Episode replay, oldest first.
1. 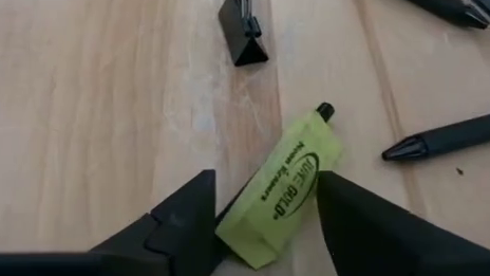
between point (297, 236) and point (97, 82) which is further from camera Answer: point (97, 82)
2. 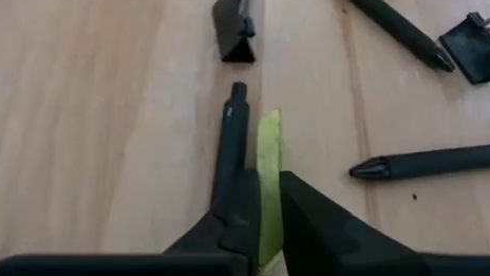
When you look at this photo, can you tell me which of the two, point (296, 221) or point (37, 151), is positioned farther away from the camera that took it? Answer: point (37, 151)
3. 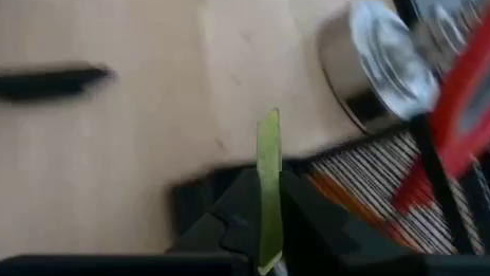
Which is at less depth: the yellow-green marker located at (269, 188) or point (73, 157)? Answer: the yellow-green marker located at (269, 188)
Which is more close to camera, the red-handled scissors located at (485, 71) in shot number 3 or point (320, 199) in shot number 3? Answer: point (320, 199) in shot number 3
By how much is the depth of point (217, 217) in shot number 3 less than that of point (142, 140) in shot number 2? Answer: 4.5 centimeters
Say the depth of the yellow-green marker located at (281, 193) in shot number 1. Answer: about 10.5 centimeters
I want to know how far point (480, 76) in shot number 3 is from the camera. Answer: about 11.6 centimeters
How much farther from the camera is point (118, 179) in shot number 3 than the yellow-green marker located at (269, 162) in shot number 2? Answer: 4.2 centimeters
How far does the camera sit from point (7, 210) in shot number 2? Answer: about 9.7 centimeters
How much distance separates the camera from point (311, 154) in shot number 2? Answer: about 13.3 centimeters
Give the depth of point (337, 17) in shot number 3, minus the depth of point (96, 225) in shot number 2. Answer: 19.6 centimeters
